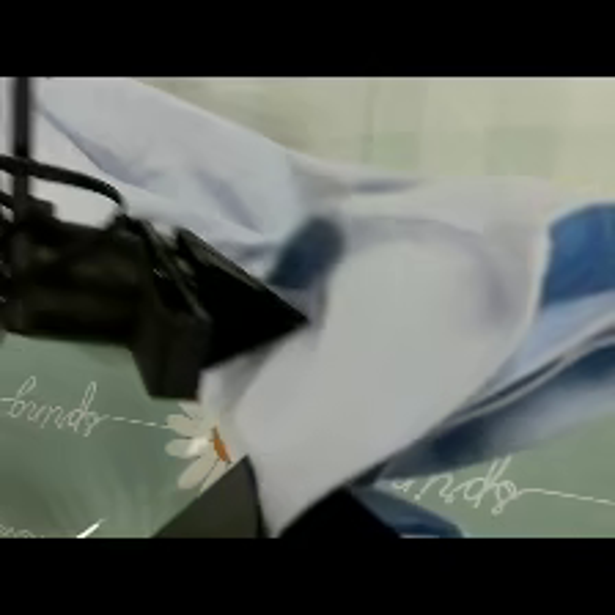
Looking at this photo, what's the depth of the surface at [138, 479]?
A. 88 inches
B. 20 inches
C. 10 inches
D. 42 inches
B
Calculate the distance from the surface at [248, 468] to the surface at [97, 437].
A. 2 inches
B. 4 inches
C. 15 inches
D. 8 inches
C
What's the range from the camera to the surface at [248, 468]?
A. 7 inches
B. 10 inches
A
Please determine whether the surface at [555, 476] is closer to the camera than the surface at [56, 383].
A. Yes
B. No
A
Is the distance from the camera to the surface at [97, 437] smaller than the distance from the camera to the surface at [514, 484]?
A. Yes
B. No
B
How far is the surface at [514, 484] located from the surface at [555, 476]? Roughly is fine.
1 inch.
